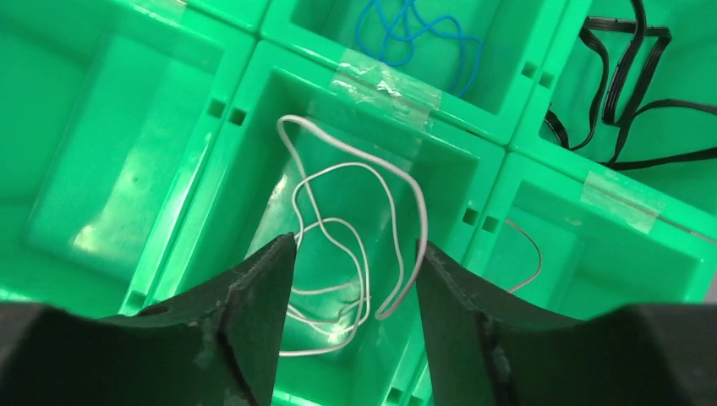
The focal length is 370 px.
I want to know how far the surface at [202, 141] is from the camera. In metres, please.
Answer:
0.155 m.
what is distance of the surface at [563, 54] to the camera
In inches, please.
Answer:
The depth is 6.5 in.
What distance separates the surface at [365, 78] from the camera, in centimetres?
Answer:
About 15.8 cm from the camera.
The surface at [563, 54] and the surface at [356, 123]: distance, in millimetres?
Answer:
About 103 mm.
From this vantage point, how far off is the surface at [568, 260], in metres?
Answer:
About 0.247 m.
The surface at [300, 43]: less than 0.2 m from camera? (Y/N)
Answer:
Y.
